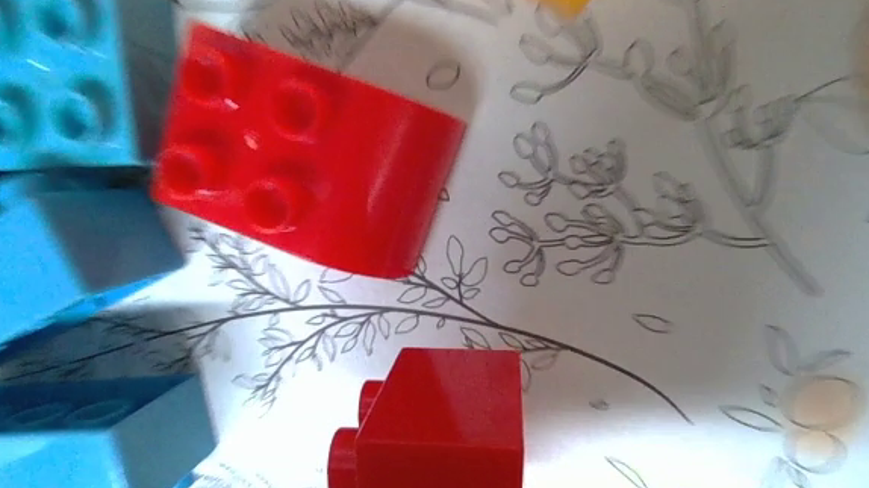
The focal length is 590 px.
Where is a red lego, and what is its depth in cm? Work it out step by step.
Pixel: (286, 152)
Edges: (170, 110), (435, 207)
Size in the image = sqrt((435 - 170)**2 + (207 - 110)**2) = 282 px
Actual size ~ 5.0 cm
Depth = focal length * actual size / size in the image = 590 * 5.0 / 282 = 10.5 cm
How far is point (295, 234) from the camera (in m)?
0.103
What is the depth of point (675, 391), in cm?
11.7
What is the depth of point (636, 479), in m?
0.123
